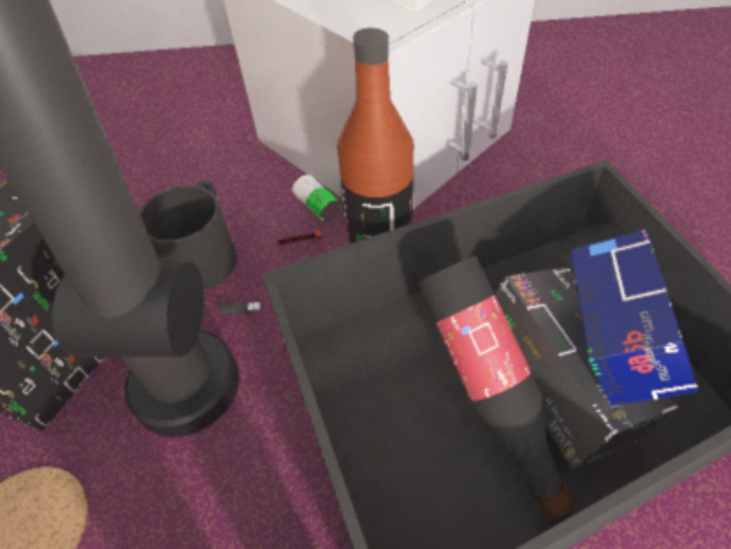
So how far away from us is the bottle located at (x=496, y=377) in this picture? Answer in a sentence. It's 18.5 inches away.
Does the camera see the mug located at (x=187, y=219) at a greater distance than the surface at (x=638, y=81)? no
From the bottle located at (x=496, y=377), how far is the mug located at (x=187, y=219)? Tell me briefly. 16.4 inches or so.
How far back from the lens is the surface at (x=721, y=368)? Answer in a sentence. Its depth is about 20.8 inches.
